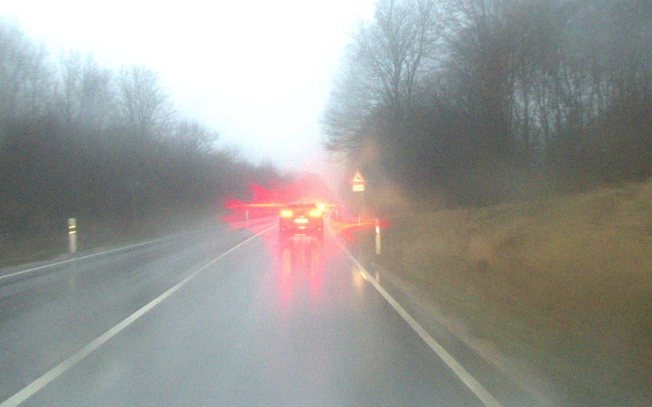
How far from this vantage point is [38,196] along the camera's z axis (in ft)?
116

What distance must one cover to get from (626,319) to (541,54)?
20506mm

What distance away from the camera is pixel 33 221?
3617cm

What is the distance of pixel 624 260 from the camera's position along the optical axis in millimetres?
10694

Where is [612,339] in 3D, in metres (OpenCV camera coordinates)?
(3.29, 1.48, 8.05)

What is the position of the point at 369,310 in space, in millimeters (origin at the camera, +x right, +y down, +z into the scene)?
(2211, 5205, 35301)

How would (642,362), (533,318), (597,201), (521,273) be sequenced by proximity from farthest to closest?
(597,201) > (521,273) > (533,318) > (642,362)

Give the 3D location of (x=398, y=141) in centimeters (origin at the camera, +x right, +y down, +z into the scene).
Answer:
(366, -303, 3531)

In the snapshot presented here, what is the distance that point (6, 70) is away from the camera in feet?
132

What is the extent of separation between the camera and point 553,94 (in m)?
29.5

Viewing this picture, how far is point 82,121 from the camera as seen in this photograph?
45.8 metres

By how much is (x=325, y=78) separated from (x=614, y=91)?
618 inches

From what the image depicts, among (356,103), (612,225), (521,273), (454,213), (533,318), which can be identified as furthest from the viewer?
(356,103)

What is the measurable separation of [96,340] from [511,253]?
9381mm

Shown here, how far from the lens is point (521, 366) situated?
6872 millimetres

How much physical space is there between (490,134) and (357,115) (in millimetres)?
6783

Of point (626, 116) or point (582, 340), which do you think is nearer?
point (582, 340)

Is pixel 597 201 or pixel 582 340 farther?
pixel 597 201

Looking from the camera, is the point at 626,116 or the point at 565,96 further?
the point at 565,96

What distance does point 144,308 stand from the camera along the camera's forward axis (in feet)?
31.7

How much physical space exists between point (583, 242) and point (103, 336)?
883 centimetres

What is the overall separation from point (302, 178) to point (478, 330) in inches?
1068

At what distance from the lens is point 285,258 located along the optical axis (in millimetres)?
25991
